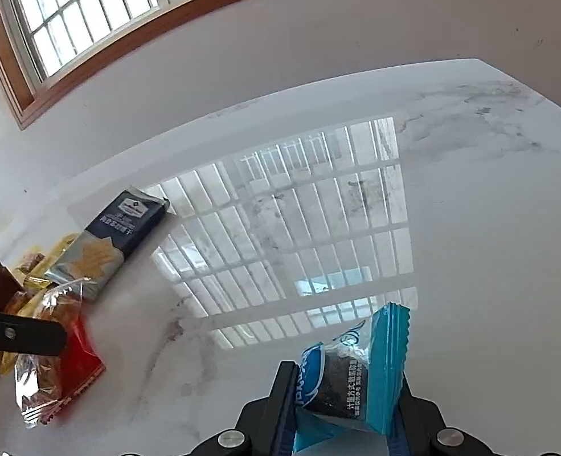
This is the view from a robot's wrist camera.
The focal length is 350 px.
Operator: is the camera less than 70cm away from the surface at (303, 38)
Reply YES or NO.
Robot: NO
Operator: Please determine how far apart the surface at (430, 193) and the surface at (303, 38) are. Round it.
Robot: ~0.98m
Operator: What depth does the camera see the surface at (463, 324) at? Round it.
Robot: The surface at (463, 324) sits about 0.13m away.
